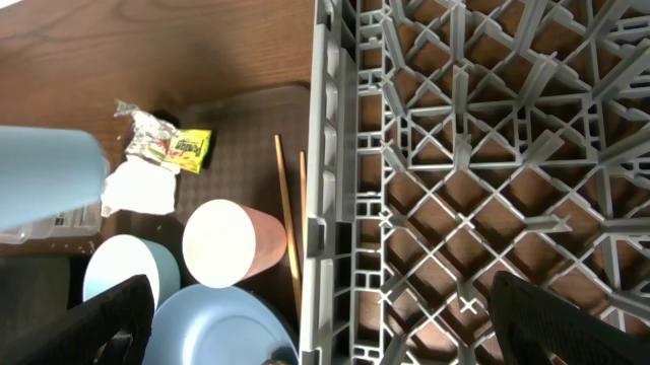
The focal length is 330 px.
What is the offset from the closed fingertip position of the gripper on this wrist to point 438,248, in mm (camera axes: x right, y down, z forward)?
(101, 25, 191)

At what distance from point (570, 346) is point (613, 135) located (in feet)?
0.908

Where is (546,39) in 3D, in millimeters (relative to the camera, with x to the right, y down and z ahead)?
(200, -126, 289)

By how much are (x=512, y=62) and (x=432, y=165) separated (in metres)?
0.118

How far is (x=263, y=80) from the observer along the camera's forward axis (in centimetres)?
40.7

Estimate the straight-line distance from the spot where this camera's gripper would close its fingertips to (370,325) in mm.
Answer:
242

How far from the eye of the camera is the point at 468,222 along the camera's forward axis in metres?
0.283

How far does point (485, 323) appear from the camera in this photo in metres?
0.088

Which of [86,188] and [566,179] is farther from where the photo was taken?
[566,179]

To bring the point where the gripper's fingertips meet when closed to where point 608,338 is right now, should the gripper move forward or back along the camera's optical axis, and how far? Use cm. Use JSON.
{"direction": "back", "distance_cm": 3.5}

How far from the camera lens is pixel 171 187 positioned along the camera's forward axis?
0.415m

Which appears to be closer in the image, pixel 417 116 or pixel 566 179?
pixel 566 179

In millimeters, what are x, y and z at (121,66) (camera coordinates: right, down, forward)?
(-313, -179, 511)

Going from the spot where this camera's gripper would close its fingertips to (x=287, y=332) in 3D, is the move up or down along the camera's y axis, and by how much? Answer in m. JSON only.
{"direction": "down", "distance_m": 0.101}

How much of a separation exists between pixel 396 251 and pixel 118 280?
34.8 centimetres

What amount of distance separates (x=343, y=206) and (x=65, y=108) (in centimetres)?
53.2

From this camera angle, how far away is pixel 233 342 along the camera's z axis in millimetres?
361

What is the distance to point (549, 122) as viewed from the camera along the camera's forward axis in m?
0.272

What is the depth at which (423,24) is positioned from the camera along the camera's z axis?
1.098ft

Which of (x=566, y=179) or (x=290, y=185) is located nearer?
(x=566, y=179)

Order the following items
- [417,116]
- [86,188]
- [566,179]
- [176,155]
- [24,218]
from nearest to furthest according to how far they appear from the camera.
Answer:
[24,218]
[86,188]
[566,179]
[417,116]
[176,155]

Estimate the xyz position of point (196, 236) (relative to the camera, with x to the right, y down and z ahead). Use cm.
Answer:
(-11.6, 5.2, 30.6)

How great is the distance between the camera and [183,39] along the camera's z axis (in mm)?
471

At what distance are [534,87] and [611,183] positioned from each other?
0.099 meters

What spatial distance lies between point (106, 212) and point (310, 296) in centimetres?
33.0

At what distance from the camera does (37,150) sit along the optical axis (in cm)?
21.6

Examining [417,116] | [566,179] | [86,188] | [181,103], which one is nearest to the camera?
[86,188]
